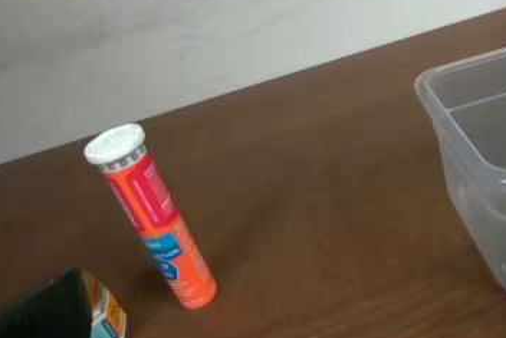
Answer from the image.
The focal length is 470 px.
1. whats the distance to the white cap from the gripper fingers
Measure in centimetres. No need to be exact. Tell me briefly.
That's about 20 cm.
